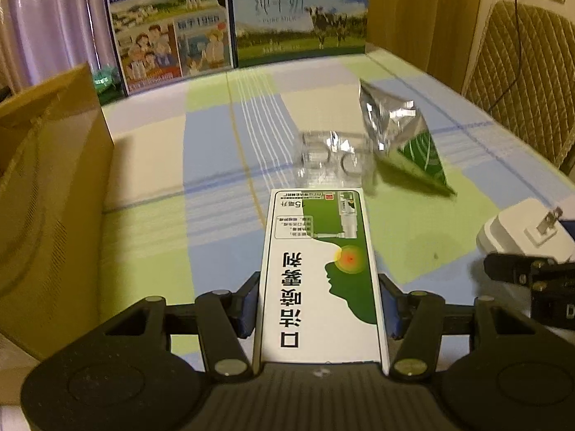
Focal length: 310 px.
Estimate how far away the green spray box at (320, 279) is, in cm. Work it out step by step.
True size ≈ 4.6 cm
Edge pixels: (260, 279), (378, 280)
Apparent size = √((378 - 260)² + (280 - 279)²) = 118 px
Depth = focal length · true size / apparent size = 310 · 4.6 / 118 = 12.1 cm
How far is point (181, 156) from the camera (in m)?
0.34
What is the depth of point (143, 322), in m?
0.08
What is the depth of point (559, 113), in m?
0.61
